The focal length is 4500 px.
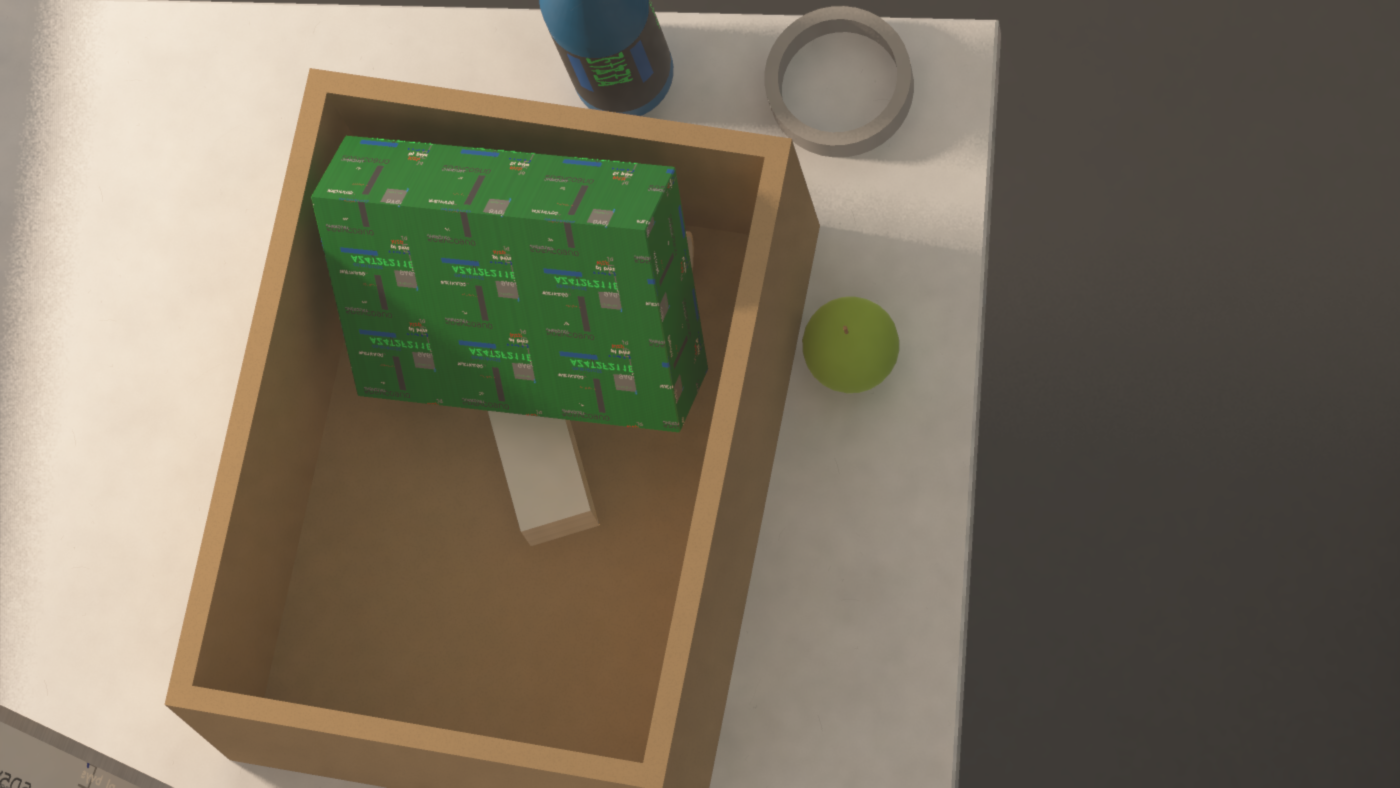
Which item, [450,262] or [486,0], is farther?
[486,0]

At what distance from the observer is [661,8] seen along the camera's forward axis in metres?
3.79

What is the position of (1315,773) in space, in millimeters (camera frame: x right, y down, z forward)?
(485, 299, 3546)

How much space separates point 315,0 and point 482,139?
1103mm

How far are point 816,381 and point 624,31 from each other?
0.25m

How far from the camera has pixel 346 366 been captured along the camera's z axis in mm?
2857

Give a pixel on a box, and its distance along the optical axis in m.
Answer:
(513,282), 2.683 m

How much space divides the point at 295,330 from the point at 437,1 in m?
1.11

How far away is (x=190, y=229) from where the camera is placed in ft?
9.51

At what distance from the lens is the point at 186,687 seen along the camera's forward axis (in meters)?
2.64

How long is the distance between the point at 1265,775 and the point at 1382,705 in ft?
0.35

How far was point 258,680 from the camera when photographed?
2.79m

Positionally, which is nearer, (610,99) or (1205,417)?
(610,99)

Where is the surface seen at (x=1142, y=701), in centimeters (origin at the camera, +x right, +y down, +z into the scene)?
(35.2, 24.5, 357.9)

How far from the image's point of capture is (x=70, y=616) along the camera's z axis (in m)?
2.84

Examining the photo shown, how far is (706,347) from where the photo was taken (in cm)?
283.0

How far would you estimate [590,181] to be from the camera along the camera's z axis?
2663 mm

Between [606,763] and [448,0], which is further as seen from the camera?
[448,0]
